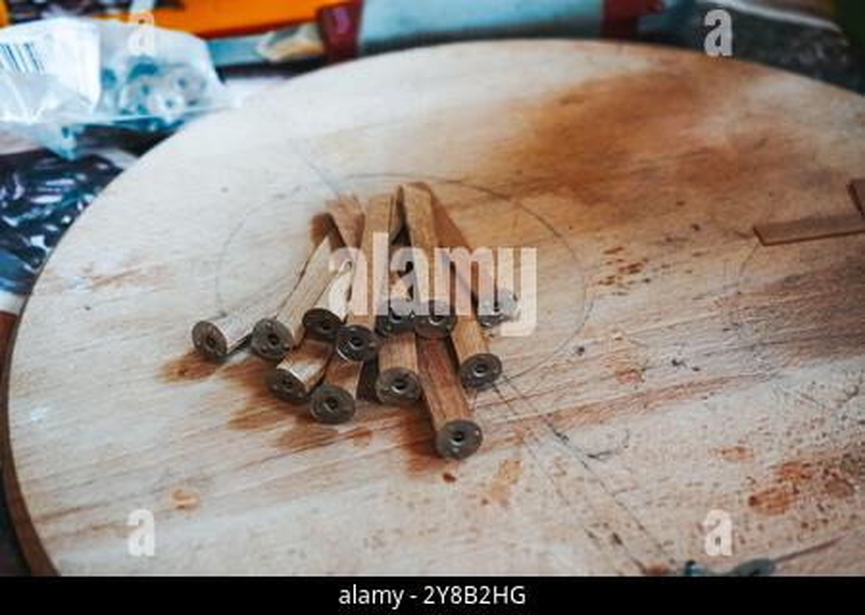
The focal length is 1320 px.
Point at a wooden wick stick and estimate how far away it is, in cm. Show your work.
Position in the image: (368, 285)
Edge pixels: (354, 360), (385, 195)
Span in the image = √((385 - 354)² + (360 - 195)²) = 168 px
Actual span ≈ 6.8 cm
Depth = focal length × actual span / span in the image = 1320 × 6.8 / 168 = 53.4 cm
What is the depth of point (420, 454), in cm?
51.6
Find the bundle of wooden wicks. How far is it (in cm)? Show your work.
Position in the image: (370, 327)
Edge pixels: (193, 327), (512, 312)
Span in the image = √((512 - 193)² + (327 - 312)²) = 319 px
Actual span ≈ 13.0 cm
Depth = focal length × actual span / span in the image = 1320 × 13.0 / 319 = 53.8 cm
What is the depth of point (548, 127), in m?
0.685
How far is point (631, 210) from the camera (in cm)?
63.0
